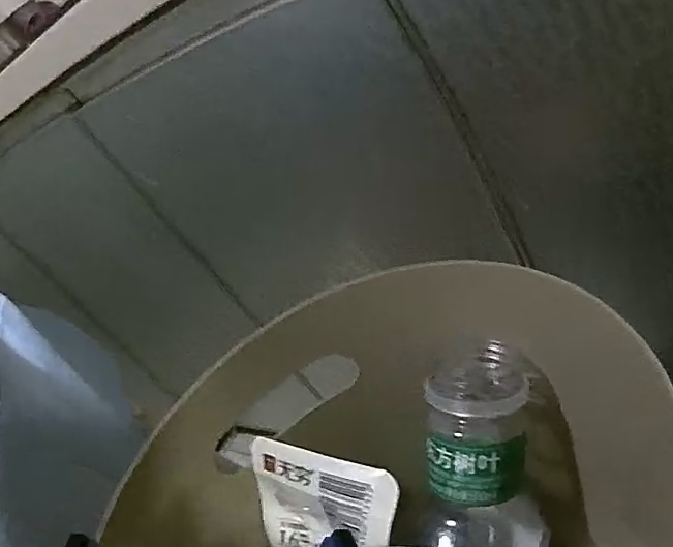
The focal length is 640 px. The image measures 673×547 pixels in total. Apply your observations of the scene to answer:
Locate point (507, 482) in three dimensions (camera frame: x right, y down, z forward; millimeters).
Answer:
(67, 75, 226)

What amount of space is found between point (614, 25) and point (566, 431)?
22.3 centimetres

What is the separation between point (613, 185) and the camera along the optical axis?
394 mm

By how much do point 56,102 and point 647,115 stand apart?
1.755 ft

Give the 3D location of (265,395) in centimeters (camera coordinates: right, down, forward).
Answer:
(-3.1, 5.3, 27.5)

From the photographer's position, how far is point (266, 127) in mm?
507

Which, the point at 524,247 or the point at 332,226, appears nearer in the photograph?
the point at 524,247

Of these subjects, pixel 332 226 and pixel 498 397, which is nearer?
pixel 498 397

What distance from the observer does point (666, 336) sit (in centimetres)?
46.0

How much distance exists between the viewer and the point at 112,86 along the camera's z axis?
54.2 cm

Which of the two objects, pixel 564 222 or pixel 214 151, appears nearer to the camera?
pixel 564 222

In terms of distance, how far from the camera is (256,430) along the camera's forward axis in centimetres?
27.8

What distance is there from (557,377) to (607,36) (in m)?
0.210

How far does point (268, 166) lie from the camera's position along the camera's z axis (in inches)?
21.32

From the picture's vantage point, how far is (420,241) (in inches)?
20.76

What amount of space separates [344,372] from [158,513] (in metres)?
0.103

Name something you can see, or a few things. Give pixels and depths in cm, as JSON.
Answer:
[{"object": "wrapper", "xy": [318, 509], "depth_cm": 25.0}]

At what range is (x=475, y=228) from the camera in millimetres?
486
